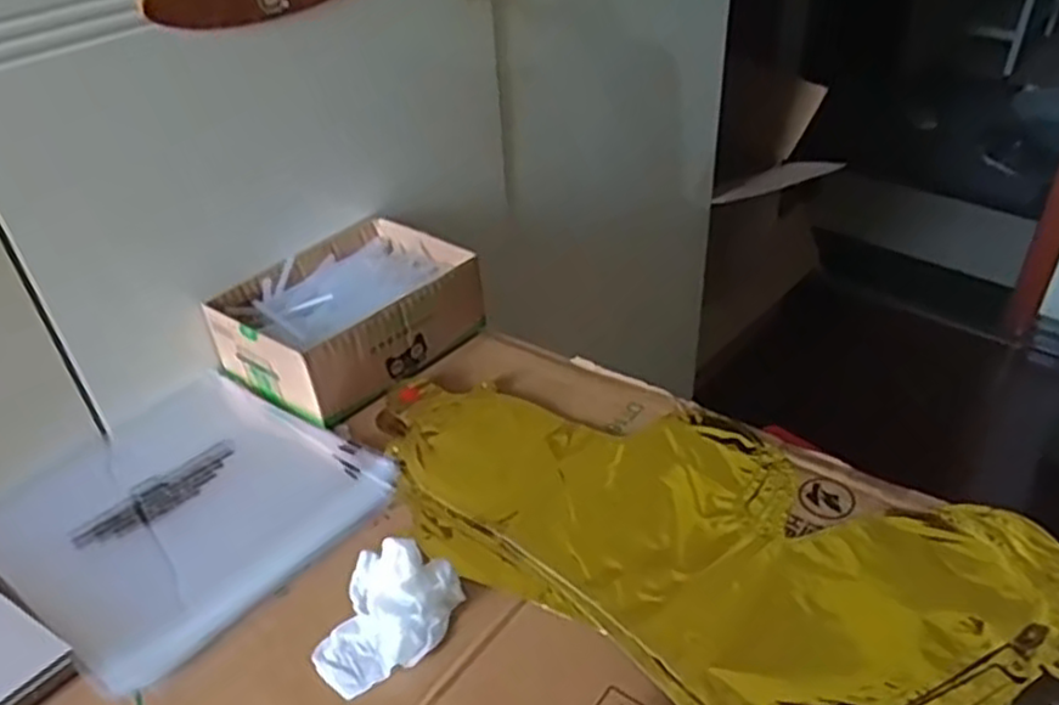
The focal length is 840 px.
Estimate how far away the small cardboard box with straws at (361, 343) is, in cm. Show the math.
Endpoints: (231, 377), (471, 251)
Actual span ≈ 22.6 cm
Span in the image = √((471 - 231)² + (377 - 251)²) = 271 px
Distance from the camera = focal length × actual span / span in the image = 840 × 22.6 / 271 = 70.1 cm
